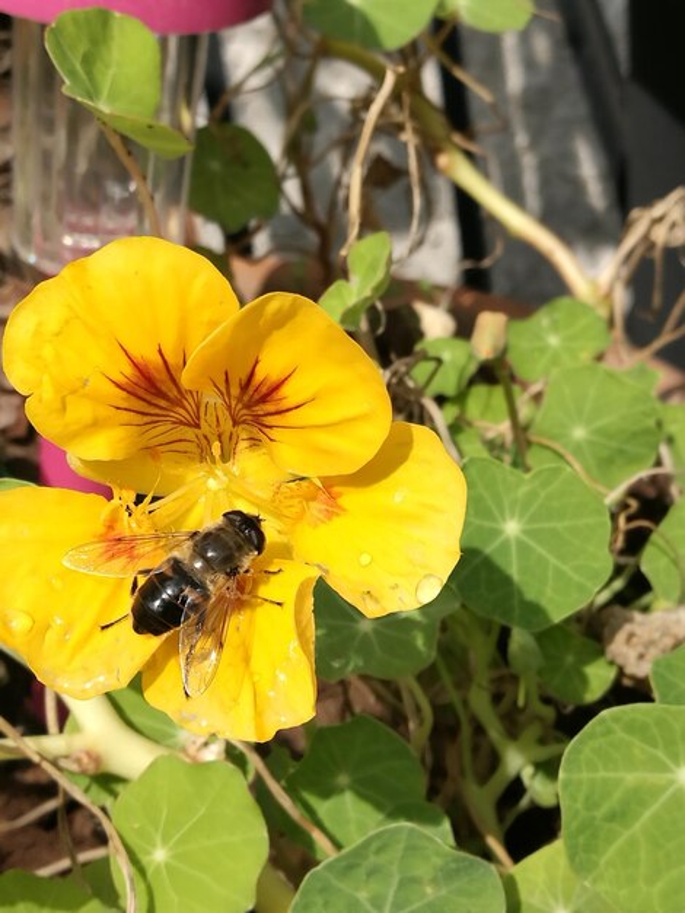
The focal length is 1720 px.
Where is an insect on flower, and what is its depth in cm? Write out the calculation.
Pixel: (182, 585)
Opposite edges: (72, 549), (238, 604)
Span in pixels = √((238 − 72)² + (604 − 549)²) = 175 px
Actual span ≈ 1.6 cm
Distance = focal length × actual span / span in pixels = 1720 × 1.6 / 175 = 15.7 cm
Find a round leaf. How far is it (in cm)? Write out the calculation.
Pixel: (401, 878)
Opposite edges: (302, 883), (497, 878)
Span in pixels = √((497 − 302)² + (883 − 878)²) = 195 px
Actual span ≈ 1.8 cm
Distance = focal length × actual span / span in pixels = 1720 × 1.8 / 195 = 15.9 cm
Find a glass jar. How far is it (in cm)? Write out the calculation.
Pixel: (85, 159)
Opposite edges: (38, 267), (161, 37)
Span in pixels = √((161 − 38)² + (267 − 37)²) = 261 px
Actual span ≈ 3.8 cm
Distance = focal length × actual span / span in pixels = 1720 × 3.8 / 261 = 25.0 cm
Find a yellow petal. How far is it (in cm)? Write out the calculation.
Pixel: (295, 385)
Opposite edges: (220, 327), (376, 448)
Span in pixels = √((376 − 220)² + (448 − 327)²) = 197 px
Actual span ≈ 1.8 cm
Distance = focal length × actual span / span in pixels = 1720 × 1.8 / 197 = 15.7 cm
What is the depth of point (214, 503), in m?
0.173
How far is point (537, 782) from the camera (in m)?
0.195
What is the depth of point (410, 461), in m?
0.155
